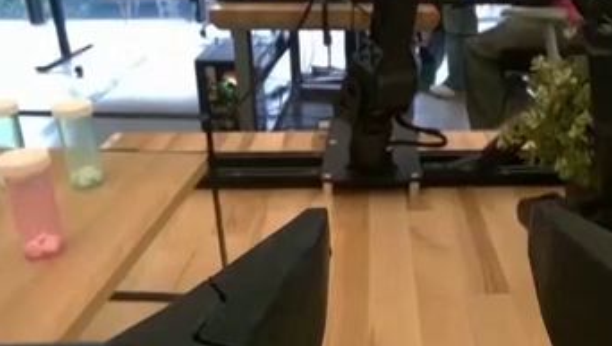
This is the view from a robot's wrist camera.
[request] How far does the surface at 308,321 lie from the point of view of this shot? (in m)
[reply] 0.09 m
[request] How far does the surface at 18,8 lie from the point of view of this shot? (in m)
[reply] 4.58 m
[request] How far does the surface at 324,18 lie from the point of view of this shot? (in m)
[reply] 1.86 m
[request] How far does the surface at 575,115 lie from the point of view of this shot? (in m)
[reply] 0.52 m
[request] How far does the surface at 496,103 lie from the point of view of this shot? (in m)
[reply] 2.25 m
[request] How far does the surface at 603,343 lie from the point of view of this shot? (in m)
[reply] 0.08 m
[request] What's the range from the camera to the surface at 337,15? (in m)
[reply] 1.86 m
